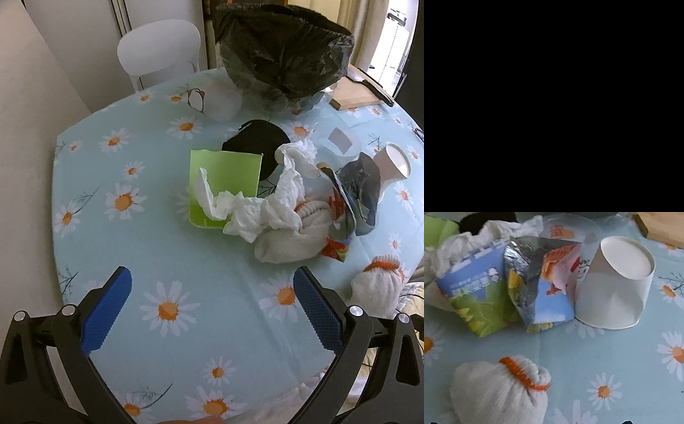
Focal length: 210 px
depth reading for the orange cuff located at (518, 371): 0.159 m.
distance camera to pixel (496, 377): 0.156 m.
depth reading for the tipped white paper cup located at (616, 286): 0.184 m.
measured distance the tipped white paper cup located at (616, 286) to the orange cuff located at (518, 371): 0.111 m.
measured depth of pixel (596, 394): 0.198 m.
